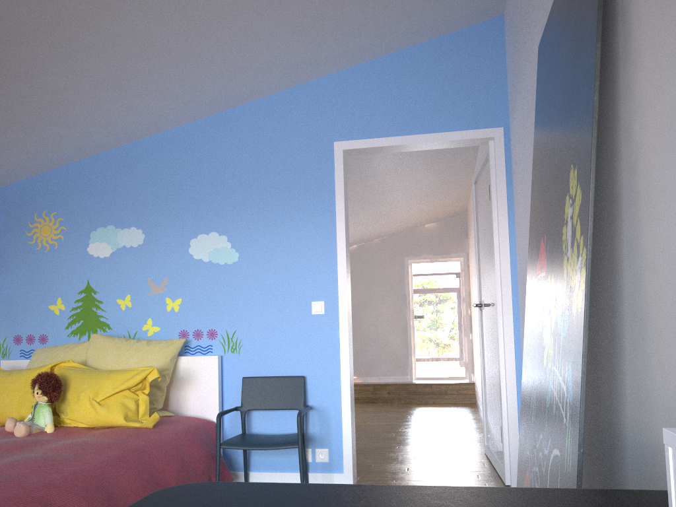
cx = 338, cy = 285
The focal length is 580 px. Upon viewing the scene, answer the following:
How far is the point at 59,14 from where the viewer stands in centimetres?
254

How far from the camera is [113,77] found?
3.13m

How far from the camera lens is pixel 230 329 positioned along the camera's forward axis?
374 centimetres

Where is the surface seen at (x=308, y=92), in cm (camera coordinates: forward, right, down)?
(374, -19, -124)

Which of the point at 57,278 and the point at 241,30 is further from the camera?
the point at 57,278

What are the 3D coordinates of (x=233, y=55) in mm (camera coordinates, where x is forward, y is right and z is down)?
(3214, -575, -1267)

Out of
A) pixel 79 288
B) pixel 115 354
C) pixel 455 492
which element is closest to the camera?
pixel 455 492

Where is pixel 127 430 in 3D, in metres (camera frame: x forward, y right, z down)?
(3.00, -1.08, 0.74)

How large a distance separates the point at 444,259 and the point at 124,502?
8.14m

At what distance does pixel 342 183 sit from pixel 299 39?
87 cm

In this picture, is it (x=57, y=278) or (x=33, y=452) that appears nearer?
(x=33, y=452)

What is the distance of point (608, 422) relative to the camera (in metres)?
1.59

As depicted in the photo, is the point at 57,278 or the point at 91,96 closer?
the point at 91,96

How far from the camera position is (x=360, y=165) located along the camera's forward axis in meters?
5.77

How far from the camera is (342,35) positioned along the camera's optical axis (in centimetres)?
331

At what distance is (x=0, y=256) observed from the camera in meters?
4.08

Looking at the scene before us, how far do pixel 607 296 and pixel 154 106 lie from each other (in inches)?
115

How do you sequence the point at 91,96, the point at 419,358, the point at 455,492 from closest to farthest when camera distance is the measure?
the point at 455,492 < the point at 91,96 < the point at 419,358

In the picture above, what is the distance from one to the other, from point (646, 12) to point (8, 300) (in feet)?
13.6

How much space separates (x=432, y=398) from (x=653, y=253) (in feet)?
27.2

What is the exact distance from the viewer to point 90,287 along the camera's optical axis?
394 centimetres

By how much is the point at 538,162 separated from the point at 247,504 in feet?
5.65

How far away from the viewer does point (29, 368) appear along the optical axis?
132 inches
